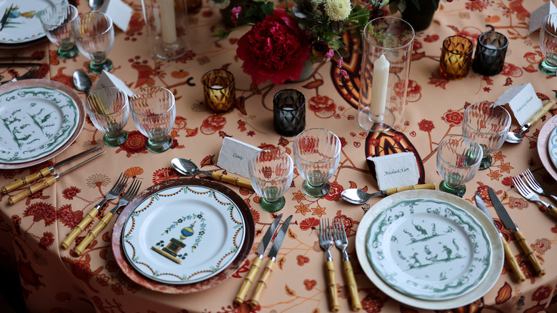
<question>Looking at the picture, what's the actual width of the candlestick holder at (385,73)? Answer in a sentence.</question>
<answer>To fit around the candlestick holder at (385,73), the fingers should spread 0.11 m.</answer>
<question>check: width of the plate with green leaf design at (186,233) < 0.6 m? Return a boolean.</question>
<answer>True</answer>
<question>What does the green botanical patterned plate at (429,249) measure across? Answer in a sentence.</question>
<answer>The estimated width of the green botanical patterned plate at (429,249) is 0.25 m.</answer>
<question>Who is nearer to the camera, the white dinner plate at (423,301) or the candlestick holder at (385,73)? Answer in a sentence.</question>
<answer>Of the candlestick holder at (385,73) and the white dinner plate at (423,301), the one nearer the lens is the white dinner plate.</answer>
